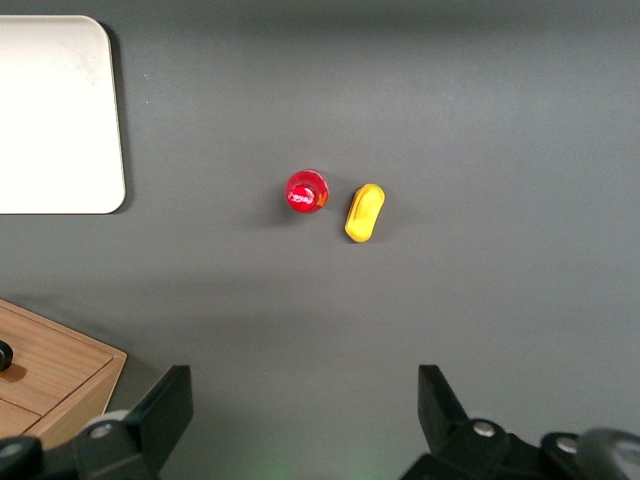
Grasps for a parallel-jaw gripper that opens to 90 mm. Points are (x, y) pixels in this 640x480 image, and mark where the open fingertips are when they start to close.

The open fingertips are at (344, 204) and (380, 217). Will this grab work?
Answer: Yes

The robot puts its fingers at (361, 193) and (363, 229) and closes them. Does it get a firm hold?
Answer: No

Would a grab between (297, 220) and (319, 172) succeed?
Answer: Yes

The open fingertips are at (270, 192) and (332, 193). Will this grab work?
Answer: Yes

